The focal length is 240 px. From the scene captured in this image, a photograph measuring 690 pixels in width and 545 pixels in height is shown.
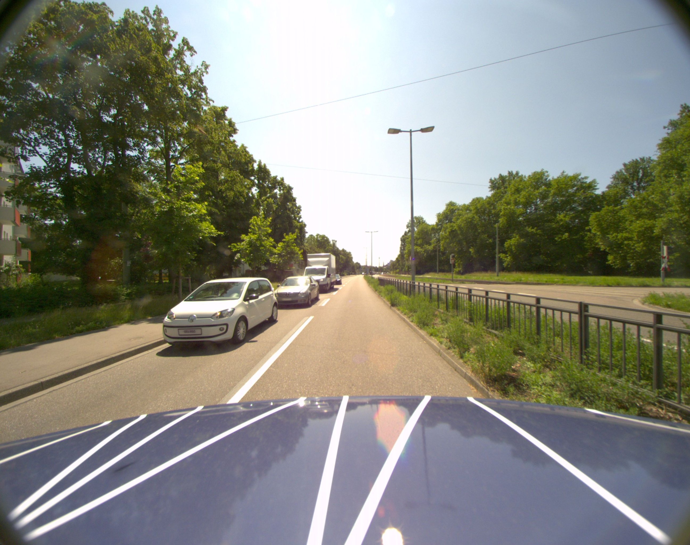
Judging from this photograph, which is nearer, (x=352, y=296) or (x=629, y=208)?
(x=352, y=296)

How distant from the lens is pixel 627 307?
34.6 ft

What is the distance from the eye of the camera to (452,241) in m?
65.3

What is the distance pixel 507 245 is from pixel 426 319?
5824 cm

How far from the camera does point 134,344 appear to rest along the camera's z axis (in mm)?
5653

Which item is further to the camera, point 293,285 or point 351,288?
point 351,288

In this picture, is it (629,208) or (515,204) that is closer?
(629,208)

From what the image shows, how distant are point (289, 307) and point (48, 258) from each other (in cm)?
5608

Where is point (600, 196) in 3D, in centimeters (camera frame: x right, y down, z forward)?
(5446, -1694, 5197)

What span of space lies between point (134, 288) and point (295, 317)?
10.6m

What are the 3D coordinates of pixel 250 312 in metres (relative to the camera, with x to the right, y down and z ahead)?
(-2.40, 0.92, 6.05)

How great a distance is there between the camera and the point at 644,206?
3365 cm

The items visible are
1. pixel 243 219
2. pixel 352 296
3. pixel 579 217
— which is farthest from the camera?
pixel 579 217

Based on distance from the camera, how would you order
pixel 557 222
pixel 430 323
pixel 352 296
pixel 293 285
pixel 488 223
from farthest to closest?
pixel 488 223 → pixel 557 222 → pixel 352 296 → pixel 293 285 → pixel 430 323

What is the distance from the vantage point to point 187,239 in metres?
10.2

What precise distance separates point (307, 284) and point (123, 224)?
29.9 feet

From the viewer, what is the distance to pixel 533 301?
12.9 meters

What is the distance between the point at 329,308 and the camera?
11364mm

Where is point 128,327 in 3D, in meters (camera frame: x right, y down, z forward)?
(-6.55, 1.58, 7.29)

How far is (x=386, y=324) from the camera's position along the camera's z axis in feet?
25.0

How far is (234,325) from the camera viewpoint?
5.20m

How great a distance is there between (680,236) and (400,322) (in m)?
51.5

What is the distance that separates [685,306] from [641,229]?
36444mm
